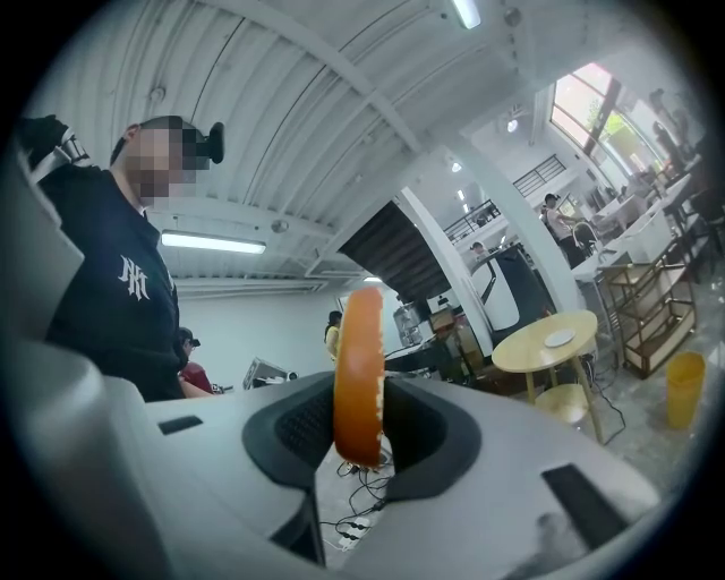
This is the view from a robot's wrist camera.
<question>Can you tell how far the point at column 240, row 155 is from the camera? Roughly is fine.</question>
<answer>109 centimeters</answer>
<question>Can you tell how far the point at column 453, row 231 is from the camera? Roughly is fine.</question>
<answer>641 centimeters</answer>
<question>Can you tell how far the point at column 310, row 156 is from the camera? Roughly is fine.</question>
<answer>141 centimeters</answer>
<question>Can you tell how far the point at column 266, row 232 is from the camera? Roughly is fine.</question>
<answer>208 centimeters</answer>
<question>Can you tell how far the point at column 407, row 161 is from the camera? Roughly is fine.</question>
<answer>168 centimeters</answer>
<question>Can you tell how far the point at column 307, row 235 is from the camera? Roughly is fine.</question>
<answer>225 centimeters</answer>
